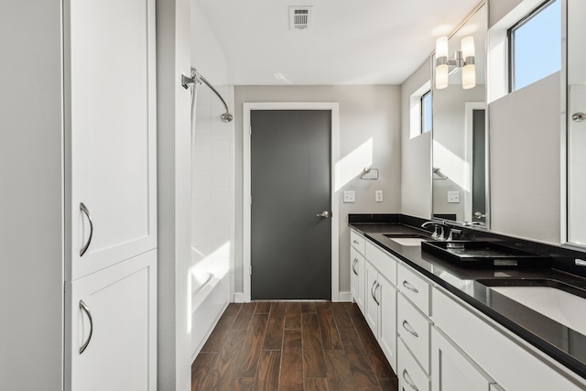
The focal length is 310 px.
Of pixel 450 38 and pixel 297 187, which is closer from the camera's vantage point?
pixel 450 38

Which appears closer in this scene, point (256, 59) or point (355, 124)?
point (256, 59)

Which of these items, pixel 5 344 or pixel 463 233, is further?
pixel 463 233

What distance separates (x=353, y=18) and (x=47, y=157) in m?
1.98

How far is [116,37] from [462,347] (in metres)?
1.58

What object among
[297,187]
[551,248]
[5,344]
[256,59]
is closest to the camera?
[5,344]

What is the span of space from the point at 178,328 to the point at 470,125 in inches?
82.2

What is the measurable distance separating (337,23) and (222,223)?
6.90 ft

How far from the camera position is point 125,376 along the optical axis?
1.10 m

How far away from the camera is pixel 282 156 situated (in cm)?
341

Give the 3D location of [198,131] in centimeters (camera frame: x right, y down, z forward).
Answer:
(-93, -63, 304)

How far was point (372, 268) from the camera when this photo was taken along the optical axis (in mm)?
2455

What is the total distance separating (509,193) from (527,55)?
72 centimetres

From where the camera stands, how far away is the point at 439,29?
2234 millimetres

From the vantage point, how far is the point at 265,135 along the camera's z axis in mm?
3420

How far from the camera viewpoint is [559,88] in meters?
1.35

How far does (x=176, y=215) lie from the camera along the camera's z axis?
134 centimetres

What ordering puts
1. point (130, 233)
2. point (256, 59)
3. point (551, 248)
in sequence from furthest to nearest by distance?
point (256, 59)
point (551, 248)
point (130, 233)

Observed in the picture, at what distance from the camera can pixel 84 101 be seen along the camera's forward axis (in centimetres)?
88

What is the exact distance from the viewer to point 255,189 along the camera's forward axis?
342 cm

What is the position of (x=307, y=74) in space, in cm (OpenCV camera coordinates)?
(14, -121, 311)

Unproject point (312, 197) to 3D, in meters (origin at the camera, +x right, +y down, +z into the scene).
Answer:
(0.22, 0.02, 3.42)

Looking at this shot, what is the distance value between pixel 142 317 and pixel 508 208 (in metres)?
1.89
